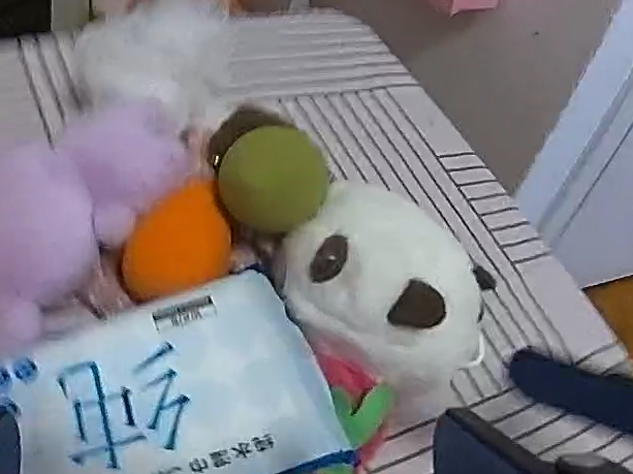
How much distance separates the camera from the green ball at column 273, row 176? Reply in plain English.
The depth of the green ball at column 273, row 176 is 287 mm.
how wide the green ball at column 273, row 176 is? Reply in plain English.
The breadth of the green ball at column 273, row 176 is about 44 mm.
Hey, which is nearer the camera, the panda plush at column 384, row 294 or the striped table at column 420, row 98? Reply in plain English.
Between the panda plush at column 384, row 294 and the striped table, the one more in the foreground is the panda plush.
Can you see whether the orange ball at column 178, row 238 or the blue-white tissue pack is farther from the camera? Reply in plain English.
Of the orange ball at column 178, row 238 and the blue-white tissue pack, the more remote from the camera is the orange ball.
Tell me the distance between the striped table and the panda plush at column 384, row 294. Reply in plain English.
Between the striped table and the panda plush at column 384, row 294, the distance is 228 mm.
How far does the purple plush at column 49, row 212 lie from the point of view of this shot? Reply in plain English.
The distance between the lens and the purple plush at column 49, row 212 is 294 mm.
